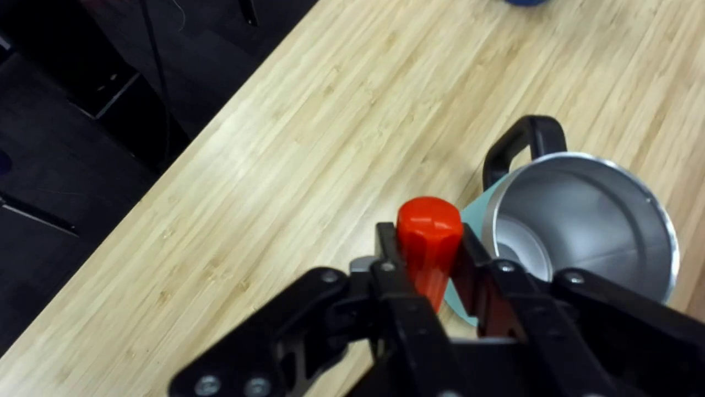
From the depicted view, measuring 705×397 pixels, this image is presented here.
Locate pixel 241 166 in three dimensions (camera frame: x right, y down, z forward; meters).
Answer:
(-0.081, -0.025, 0.295)

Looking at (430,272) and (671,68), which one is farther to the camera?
(671,68)

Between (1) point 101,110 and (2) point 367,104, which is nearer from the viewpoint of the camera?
(2) point 367,104

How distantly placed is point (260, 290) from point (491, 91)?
233mm

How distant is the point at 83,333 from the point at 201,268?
82 millimetres

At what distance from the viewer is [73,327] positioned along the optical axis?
26.0 cm

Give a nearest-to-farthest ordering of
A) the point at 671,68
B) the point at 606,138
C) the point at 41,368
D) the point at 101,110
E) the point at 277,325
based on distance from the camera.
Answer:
1. the point at 277,325
2. the point at 41,368
3. the point at 606,138
4. the point at 671,68
5. the point at 101,110

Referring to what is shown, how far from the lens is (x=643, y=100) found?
1.076ft

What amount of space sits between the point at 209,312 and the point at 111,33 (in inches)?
48.26

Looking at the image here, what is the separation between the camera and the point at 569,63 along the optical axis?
0.335 m

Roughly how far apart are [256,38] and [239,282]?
1.107 m

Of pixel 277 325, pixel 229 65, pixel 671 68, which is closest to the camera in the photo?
pixel 277 325

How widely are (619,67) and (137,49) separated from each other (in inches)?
48.29

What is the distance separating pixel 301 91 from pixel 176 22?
109.9 cm

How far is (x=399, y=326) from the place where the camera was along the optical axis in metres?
0.092

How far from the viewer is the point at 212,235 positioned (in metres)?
0.280

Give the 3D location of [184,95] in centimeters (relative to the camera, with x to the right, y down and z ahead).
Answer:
(-47.5, -29.6, 114.0)

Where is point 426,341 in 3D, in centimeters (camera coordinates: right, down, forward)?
(1.6, 3.0, 8.8)

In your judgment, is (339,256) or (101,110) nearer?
(339,256)

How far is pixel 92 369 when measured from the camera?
0.254 meters

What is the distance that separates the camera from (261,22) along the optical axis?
123.2 centimetres

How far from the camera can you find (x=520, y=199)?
25.6 centimetres

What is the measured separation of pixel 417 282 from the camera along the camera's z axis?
0.527 feet
